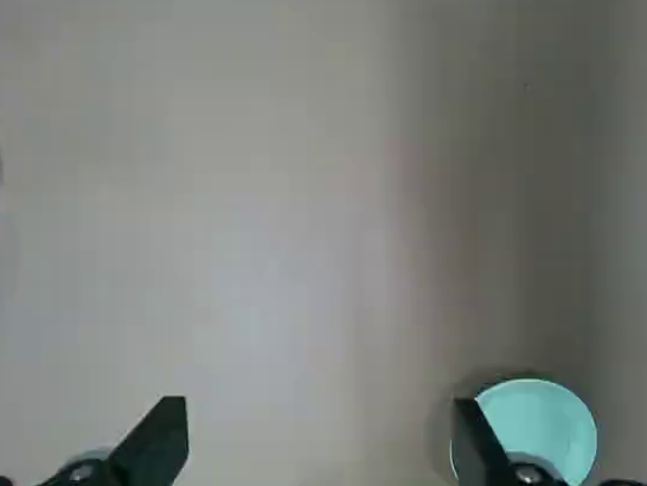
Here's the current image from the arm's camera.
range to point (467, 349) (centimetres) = 60.7
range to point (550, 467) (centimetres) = 61.9
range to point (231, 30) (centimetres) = 56.2
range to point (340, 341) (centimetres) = 61.4
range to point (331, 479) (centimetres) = 64.5
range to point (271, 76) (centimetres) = 56.8
